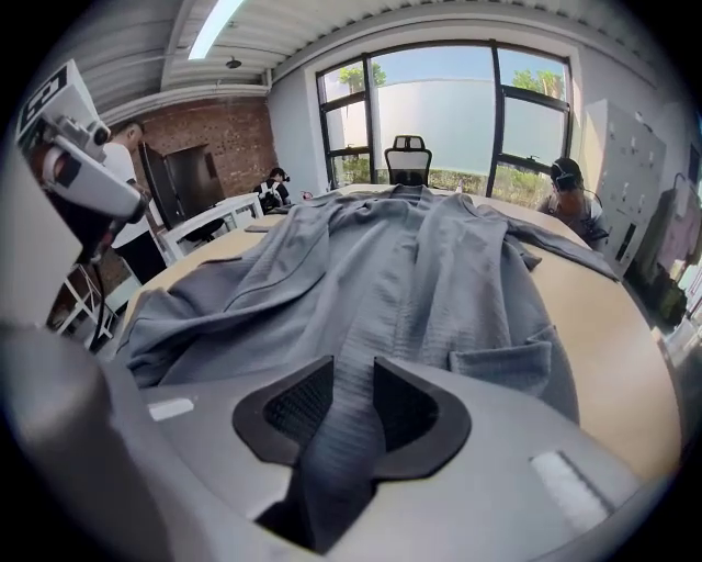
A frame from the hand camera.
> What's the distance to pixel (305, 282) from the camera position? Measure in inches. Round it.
7 inches, roughly.
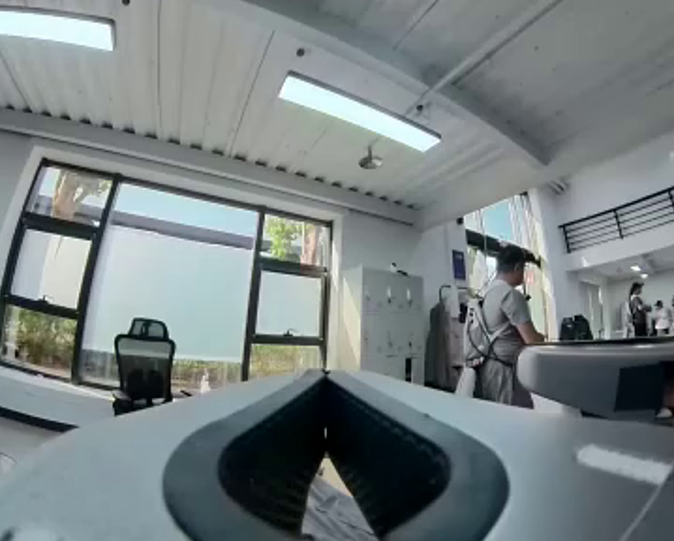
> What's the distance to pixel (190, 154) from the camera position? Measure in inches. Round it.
97 inches, roughly.
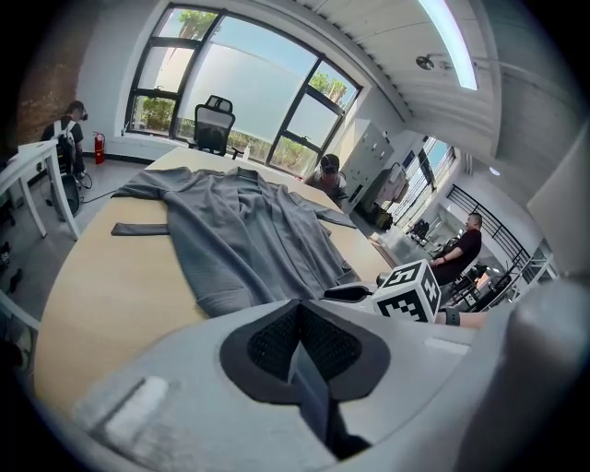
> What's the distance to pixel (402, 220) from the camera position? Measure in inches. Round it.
194 inches, roughly.
